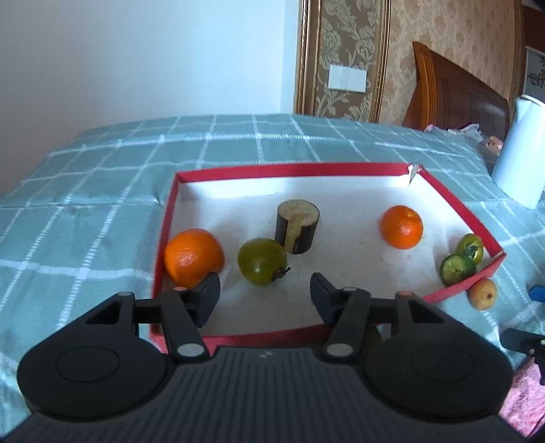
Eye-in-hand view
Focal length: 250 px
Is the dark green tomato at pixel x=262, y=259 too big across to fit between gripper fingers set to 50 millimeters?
Nope
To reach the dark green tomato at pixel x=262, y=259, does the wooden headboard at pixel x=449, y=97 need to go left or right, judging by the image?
Left
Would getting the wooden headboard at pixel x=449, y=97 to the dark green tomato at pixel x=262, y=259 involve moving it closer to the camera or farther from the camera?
Closer
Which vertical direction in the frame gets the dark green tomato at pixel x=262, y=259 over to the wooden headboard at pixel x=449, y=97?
Up
